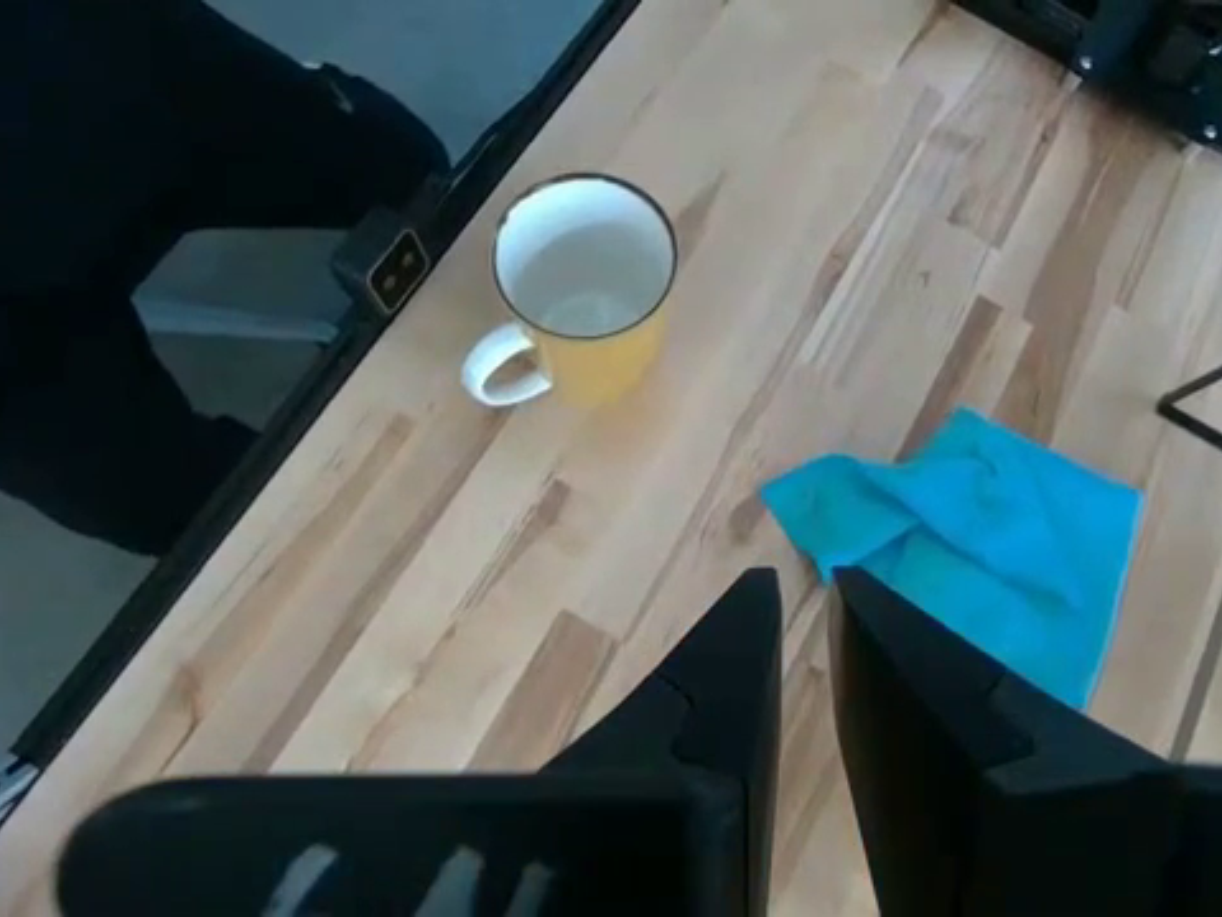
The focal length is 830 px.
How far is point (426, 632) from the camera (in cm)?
46.6
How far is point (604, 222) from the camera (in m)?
0.439
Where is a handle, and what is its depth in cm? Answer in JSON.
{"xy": [507, 342], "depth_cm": 40.8}
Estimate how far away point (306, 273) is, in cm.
138.6
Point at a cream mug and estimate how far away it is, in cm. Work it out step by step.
Location: (586, 233)
Opposite edges: (495, 278), (664, 319)
Span in pixels = √((664 − 495)² + (319 − 278)²) = 174 px
Physical span ≈ 8.5 cm
Depth = focal length × physical span ÷ span in pixels = 830 × 8.5 ÷ 174 = 40.5 cm
